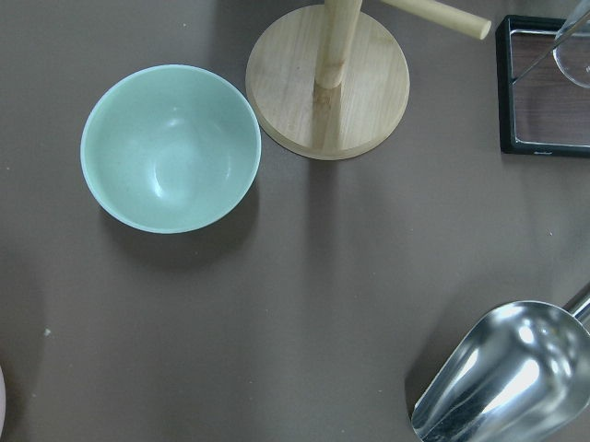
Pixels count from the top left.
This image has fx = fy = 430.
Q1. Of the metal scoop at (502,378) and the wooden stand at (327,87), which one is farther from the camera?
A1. wooden stand

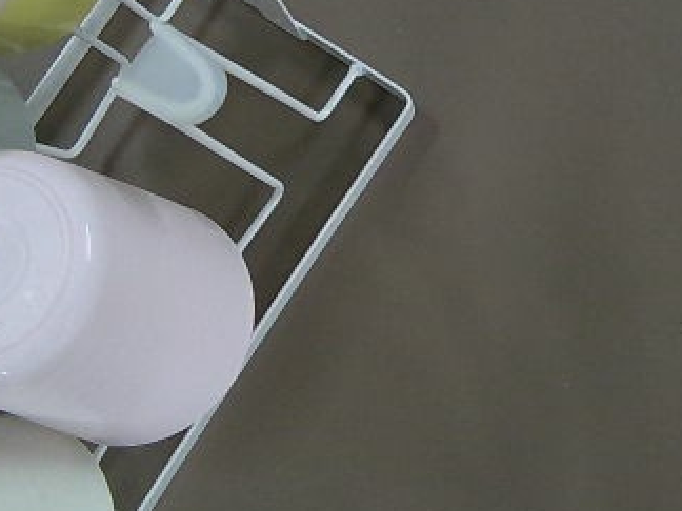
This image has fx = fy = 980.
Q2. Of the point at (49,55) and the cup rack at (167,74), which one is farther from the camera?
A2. point at (49,55)

